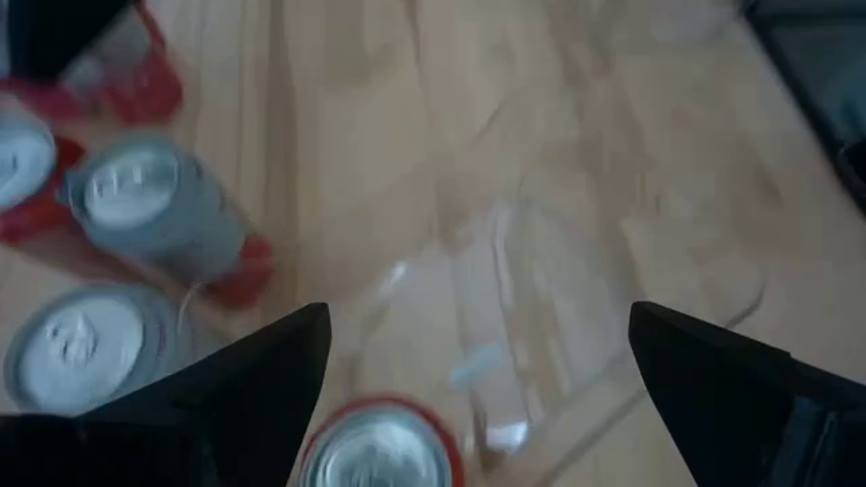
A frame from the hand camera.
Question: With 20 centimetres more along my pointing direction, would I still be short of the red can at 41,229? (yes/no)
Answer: no

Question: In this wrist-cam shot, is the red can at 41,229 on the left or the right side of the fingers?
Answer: left

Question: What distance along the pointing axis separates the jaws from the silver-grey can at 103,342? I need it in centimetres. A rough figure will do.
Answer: 6 centimetres

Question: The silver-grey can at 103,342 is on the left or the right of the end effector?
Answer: left

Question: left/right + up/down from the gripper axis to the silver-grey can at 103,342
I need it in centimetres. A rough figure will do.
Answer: 15 centimetres to the left and 4 centimetres down

